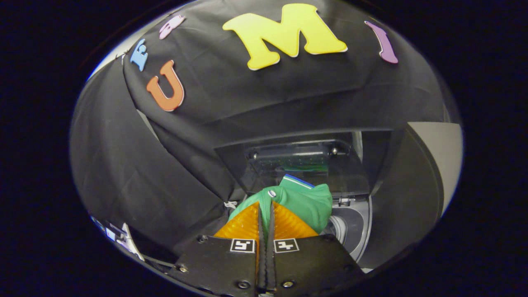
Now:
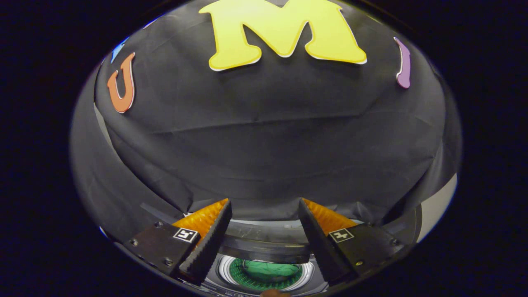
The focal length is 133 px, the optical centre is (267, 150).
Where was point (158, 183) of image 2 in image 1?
[202, 172]
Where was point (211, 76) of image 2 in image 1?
[251, 74]
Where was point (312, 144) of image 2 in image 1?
[331, 115]
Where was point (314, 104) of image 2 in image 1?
[323, 84]
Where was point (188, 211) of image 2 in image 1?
[229, 199]
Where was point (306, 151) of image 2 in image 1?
[328, 122]
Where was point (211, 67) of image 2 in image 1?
[250, 68]
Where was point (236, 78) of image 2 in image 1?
[266, 73]
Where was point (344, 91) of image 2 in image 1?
[341, 72]
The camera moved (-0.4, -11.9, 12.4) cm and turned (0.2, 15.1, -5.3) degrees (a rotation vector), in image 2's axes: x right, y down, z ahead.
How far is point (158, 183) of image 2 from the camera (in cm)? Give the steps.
Match in image 1: (202, 172)
Lens distortion: too large to triangulate
Depth ≈ 64.6 cm
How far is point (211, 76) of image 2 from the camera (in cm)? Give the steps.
Match in image 1: (251, 74)
Lens distortion: too large to triangulate
Depth ≈ 25.8 cm
